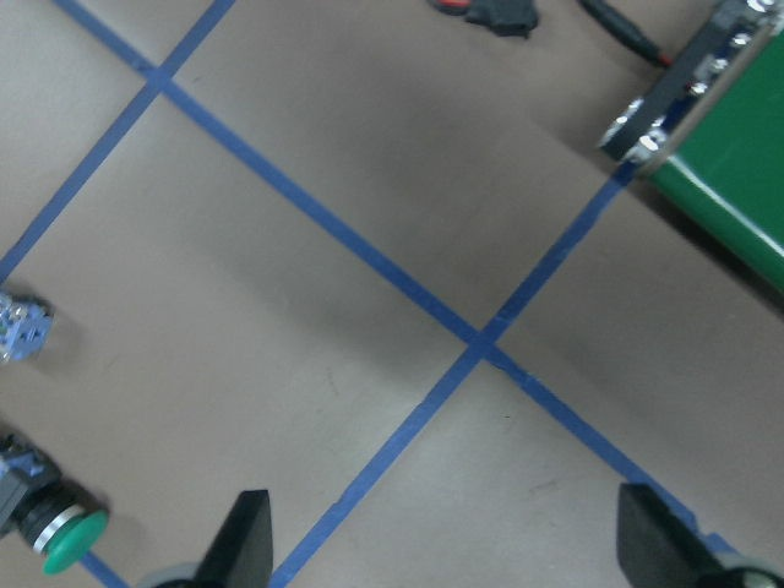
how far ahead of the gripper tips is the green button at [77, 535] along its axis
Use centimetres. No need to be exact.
12 cm more.
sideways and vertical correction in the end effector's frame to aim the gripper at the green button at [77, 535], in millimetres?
Go 178 mm left and 81 mm down.
